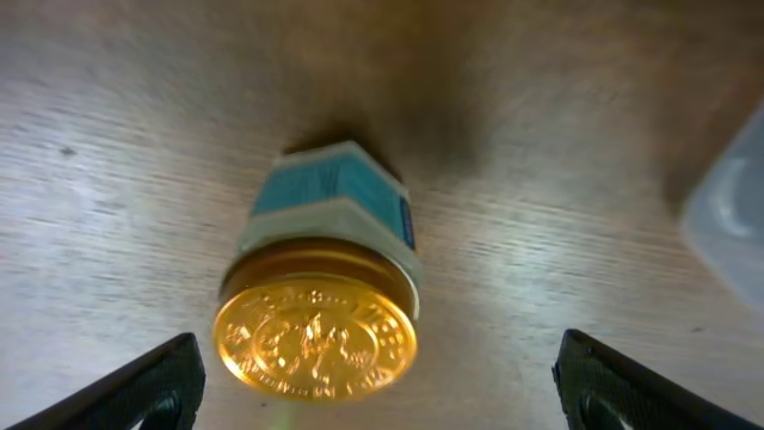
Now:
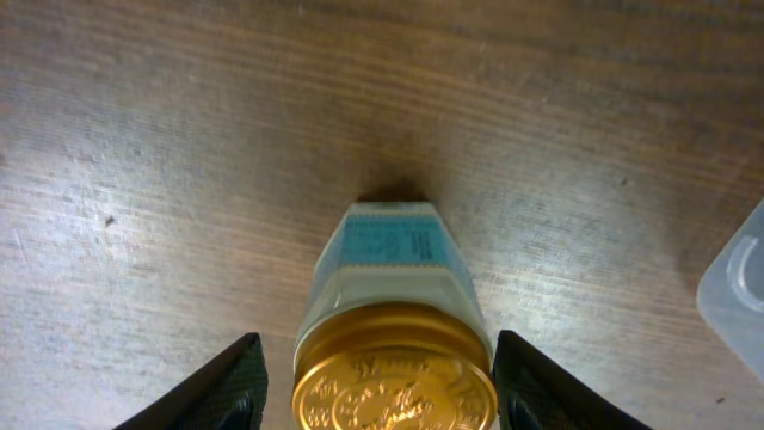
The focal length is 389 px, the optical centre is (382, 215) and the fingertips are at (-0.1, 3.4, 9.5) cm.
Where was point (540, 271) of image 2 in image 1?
[525, 199]
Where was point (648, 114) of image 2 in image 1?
[639, 19]
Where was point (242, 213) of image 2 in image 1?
[210, 139]
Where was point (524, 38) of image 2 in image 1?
out of view
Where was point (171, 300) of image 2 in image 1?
[143, 239]
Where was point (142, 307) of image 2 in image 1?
[113, 247]
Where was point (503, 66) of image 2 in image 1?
out of view
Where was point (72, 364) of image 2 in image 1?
[47, 311]
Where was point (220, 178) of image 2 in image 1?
[182, 100]
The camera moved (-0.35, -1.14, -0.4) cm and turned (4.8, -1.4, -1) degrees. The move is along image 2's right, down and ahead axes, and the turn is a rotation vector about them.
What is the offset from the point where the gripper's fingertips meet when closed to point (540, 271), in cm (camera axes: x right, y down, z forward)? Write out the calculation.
Same point in image 1: (525, 199)
Lens distortion: small
Corrected for the turn = (525, 199) rotated by (-4.8, 1.4, 1) degrees = (536, 234)
Shift in y = 234 - 271 = -37 px
Pixels from centre = 234 - 215 = 19 px
Depth = (focal length * move down - pixels from centre * move ahead) / shift = (389 * (-1.14) - 19 * (-0.4)) / (-37) = (-443.46 - (-7.6)) / (-37) = -435.86 / (-37) = 11.8 cm
Right of the camera = (x - centre x) * depth / focal length = (540 - 382) * 11.8 / 389 = 4.8 cm
Down from the camera = (y - centre y) * depth / focal length = (271 - 215) * 11.8 / 389 = 1.7 cm
Offset = (right, down, depth) - fingertips = (4.8, 1.7, 11.8) - (-0.1, 3.4, 9.5) = (4.9, -1.7, 2.3) cm
Is that point where the fingertips would close? no
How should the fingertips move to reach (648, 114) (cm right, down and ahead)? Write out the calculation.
Same point in image 1: (639, 19)
Lens distortion: small
Corrected for the turn = (639, 19) rotated by (-4.8, 1.4, 1) degrees = (646, 60)
Shift in y = 60 - 114 = -54 px
Pixels from centre = 60 - 215 = -155 px
Depth = (focal length * move down - pixels from centre * move ahead) / shift = (389 * (-1.14) - (-155) * (-0.4)) / (-54) = (-443.46 - 62) / (-54) = -505.46 / (-54) = 9.4 cm
Right of the camera = (x - centre x) * depth / focal length = (648 - 382) * 9.4 / 389 = 6.4 cm
Down from the camera = (y - centre y) * depth / focal length = (114 - 215) * 9.4 / 389 = -2.4 cm
Offset = (right, down, depth) - fingertips = (6.4, -2.4, 9.4) - (-0.1, 3.4, 9.5) = (6.5, -5.8, -0.1) cm
Is that point where the fingertips would close? no
